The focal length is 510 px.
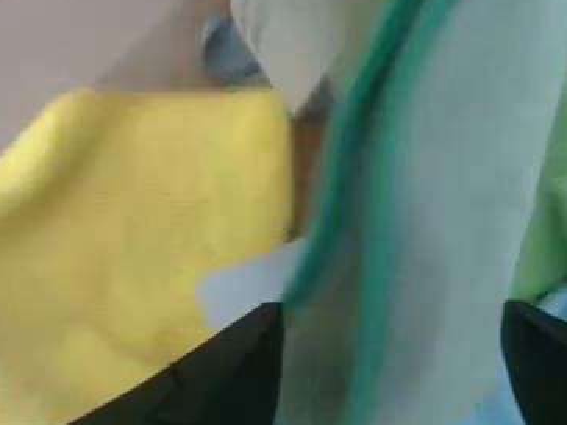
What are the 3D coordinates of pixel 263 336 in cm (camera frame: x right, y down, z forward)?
(-0.3, 2.1, 8.7)

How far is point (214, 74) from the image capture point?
229 millimetres

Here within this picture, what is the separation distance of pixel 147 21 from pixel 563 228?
0.208m

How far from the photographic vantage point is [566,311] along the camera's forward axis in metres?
0.229

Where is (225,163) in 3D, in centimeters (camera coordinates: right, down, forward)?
(-2.2, -1.9, 20.6)

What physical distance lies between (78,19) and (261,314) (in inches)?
6.87

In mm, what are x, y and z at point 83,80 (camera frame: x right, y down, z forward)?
(-77, -51, 211)

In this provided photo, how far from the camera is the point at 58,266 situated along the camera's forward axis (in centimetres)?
17.7

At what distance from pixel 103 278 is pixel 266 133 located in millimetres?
82

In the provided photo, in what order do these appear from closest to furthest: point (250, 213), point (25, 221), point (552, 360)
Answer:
point (552, 360) < point (25, 221) < point (250, 213)

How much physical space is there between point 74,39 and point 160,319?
0.391 ft

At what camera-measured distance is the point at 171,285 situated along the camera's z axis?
18.4 centimetres

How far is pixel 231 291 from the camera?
0.623ft

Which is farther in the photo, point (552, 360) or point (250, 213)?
point (250, 213)

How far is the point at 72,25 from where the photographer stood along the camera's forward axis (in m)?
0.218

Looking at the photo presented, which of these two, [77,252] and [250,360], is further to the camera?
[77,252]

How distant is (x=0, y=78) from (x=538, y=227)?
233 millimetres

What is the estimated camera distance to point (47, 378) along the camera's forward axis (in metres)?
0.151

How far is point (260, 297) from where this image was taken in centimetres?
19.2

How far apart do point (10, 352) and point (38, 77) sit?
10.6 cm

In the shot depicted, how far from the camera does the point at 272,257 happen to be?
0.659 ft

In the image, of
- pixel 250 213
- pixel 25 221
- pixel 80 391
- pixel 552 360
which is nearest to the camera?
pixel 552 360

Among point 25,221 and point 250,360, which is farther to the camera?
point 25,221
